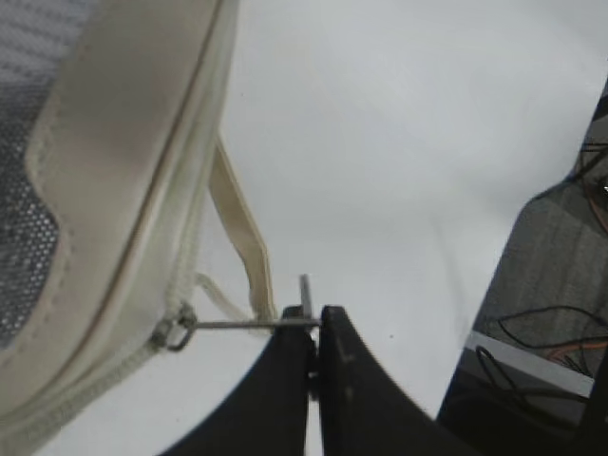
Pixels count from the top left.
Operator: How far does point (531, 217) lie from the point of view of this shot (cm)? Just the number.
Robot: 116.2
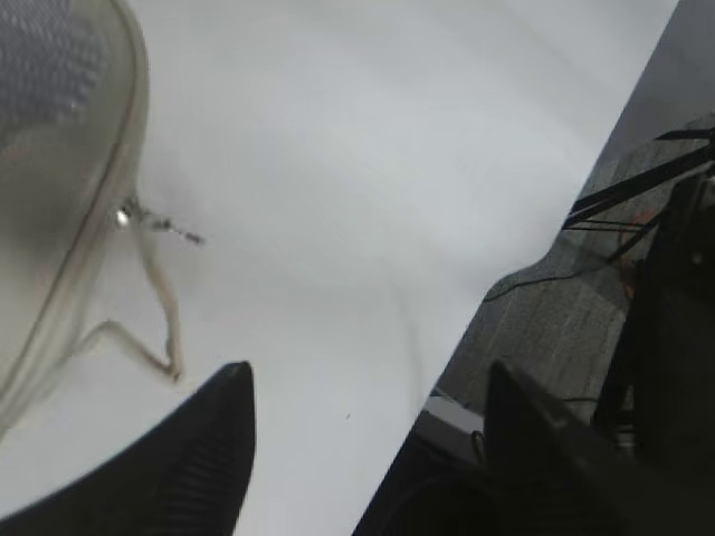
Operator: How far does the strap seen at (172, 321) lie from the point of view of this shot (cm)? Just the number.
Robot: 28.7
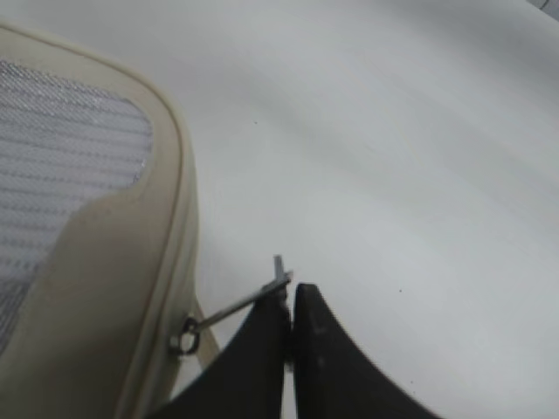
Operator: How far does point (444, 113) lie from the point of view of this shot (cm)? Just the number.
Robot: 38.4
